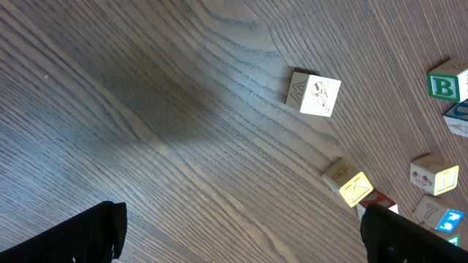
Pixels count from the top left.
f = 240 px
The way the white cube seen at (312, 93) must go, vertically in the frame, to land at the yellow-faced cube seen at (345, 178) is down.
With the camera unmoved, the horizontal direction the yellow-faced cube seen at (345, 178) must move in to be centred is left.
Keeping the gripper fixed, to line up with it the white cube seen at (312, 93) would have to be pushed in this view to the left.
